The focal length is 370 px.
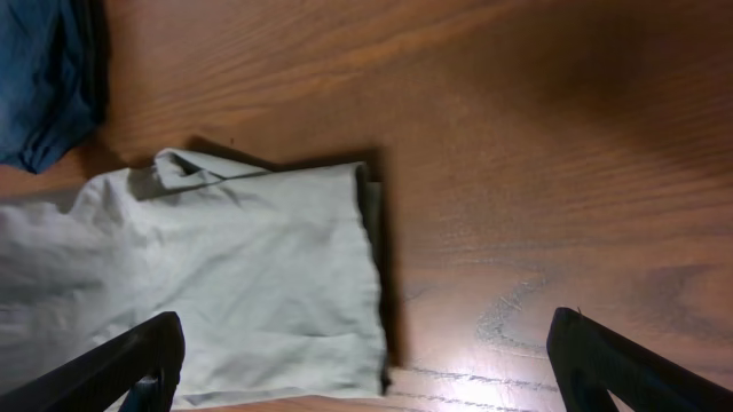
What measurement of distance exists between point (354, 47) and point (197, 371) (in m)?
0.351

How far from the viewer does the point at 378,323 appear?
0.950 feet

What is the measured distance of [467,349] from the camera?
26.2 cm

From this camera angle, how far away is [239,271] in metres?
0.363

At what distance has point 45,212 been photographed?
487 mm

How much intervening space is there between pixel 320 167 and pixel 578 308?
0.222m

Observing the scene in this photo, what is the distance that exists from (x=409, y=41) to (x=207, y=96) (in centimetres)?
23.9

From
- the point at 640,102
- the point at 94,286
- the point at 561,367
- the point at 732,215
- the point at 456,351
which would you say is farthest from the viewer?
the point at 94,286

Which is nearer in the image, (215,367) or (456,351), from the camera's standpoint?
(456,351)

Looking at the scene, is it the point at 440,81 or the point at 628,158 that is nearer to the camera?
the point at 628,158

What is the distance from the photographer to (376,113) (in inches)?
12.10

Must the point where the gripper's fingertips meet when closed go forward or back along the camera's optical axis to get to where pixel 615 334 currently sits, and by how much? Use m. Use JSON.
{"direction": "back", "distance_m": 0.018}

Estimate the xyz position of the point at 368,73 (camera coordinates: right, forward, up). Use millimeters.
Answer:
(4, 313, 110)

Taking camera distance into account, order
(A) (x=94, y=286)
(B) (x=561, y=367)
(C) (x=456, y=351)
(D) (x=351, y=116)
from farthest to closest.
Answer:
(A) (x=94, y=286) > (D) (x=351, y=116) > (C) (x=456, y=351) > (B) (x=561, y=367)

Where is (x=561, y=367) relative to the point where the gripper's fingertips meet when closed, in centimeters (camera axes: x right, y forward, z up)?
(4.9, -0.5, -0.5)

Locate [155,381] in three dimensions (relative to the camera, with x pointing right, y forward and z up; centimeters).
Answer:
(-4.7, 8.4, -4.0)

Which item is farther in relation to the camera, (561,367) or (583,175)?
(583,175)

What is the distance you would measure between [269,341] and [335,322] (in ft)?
0.243

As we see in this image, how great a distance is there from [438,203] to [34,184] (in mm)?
687

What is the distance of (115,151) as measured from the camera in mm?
497

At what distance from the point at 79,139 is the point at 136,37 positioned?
0.567 ft

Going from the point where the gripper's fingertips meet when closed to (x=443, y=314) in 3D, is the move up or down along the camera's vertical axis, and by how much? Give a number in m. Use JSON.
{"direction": "down", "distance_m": 0.046}

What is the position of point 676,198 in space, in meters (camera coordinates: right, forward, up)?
(0.179, 0.210, 0.003)

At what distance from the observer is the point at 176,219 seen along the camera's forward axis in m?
0.398

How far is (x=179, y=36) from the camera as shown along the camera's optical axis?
1.444ft

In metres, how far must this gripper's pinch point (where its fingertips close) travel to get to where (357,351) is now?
0.220

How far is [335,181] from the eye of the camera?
0.304 m
